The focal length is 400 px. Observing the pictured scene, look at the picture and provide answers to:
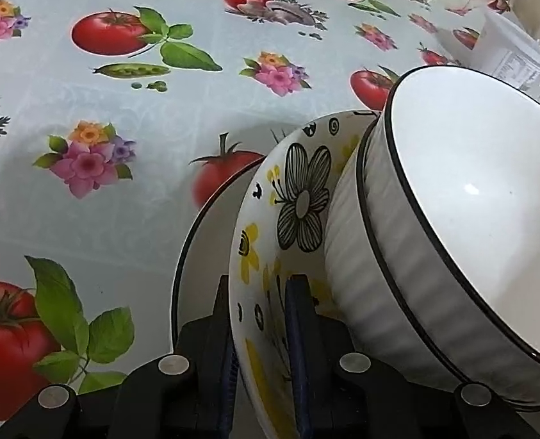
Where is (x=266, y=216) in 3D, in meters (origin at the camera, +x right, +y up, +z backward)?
(-0.001, 0.001, -0.118)

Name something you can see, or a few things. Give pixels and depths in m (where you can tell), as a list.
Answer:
- black-rimmed white plate [200, 245]: 0.131 m
- yellow flowered plate [303, 200]

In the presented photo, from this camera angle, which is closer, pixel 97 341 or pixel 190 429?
pixel 190 429

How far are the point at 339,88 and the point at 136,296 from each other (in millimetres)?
241

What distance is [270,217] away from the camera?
120 mm

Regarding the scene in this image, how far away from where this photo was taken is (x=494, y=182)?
0.481 feet

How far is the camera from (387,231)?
0.285 ft

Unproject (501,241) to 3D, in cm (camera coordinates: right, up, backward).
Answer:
(10.0, -1.1, -14.9)

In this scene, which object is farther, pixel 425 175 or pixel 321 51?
pixel 321 51

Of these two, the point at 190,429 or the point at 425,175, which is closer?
the point at 190,429

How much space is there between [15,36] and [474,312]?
1.118ft

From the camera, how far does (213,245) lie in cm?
13.2

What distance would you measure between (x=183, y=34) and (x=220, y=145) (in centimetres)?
12.8

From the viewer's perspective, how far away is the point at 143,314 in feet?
0.571

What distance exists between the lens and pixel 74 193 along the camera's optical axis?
0.640ft

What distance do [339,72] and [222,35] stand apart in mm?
111

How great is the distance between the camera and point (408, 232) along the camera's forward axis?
81mm

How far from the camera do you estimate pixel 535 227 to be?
0.475ft
